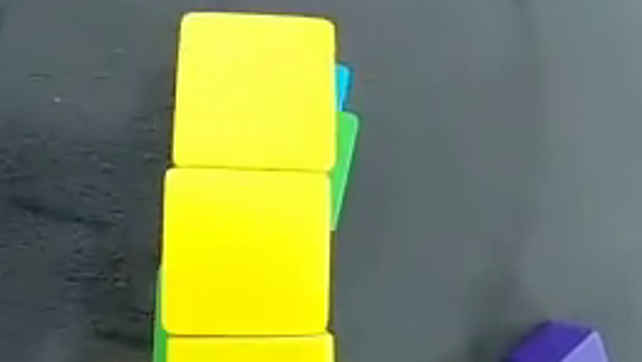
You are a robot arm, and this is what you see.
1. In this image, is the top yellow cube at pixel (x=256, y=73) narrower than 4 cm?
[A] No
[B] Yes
B
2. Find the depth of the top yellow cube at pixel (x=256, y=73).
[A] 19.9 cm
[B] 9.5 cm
B
